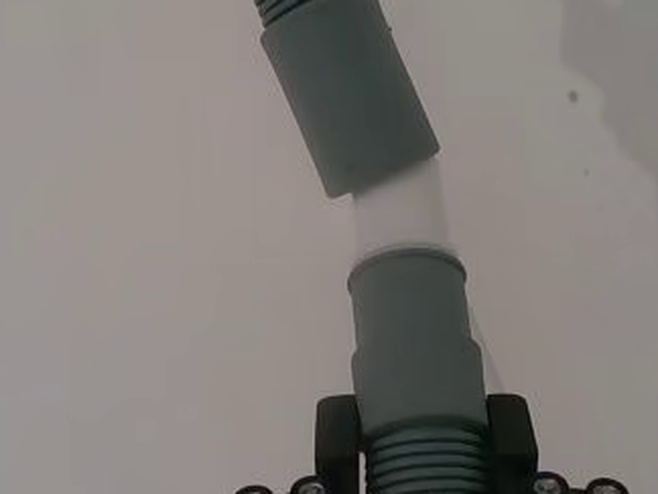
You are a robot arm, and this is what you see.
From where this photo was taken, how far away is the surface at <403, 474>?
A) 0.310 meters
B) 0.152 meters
B
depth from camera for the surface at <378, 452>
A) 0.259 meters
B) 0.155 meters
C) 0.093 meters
B
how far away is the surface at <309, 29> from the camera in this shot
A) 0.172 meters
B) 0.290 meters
A
